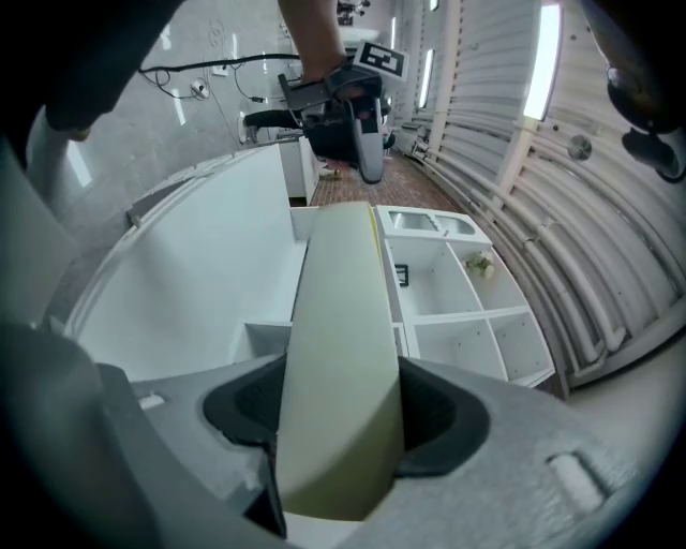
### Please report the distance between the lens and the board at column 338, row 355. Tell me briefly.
Looks like 0.097 meters.

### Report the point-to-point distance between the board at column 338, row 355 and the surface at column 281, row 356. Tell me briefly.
Around 0.038 meters, point to point.

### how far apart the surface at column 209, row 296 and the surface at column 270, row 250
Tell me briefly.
Roughly 0.408 meters.

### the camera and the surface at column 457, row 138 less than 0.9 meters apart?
No

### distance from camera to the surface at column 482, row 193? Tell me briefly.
I'd say 1.423 meters.

